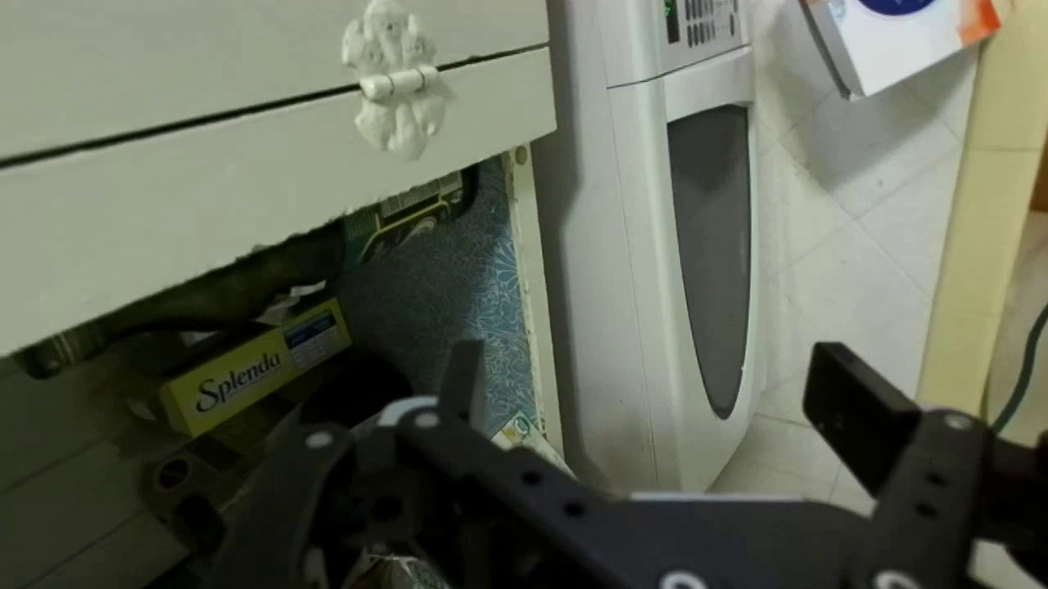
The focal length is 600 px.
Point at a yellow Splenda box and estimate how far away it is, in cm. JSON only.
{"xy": [205, 395], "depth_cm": 43.6}
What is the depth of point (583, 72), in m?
0.412
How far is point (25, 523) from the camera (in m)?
0.443
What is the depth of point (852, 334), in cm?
65.4
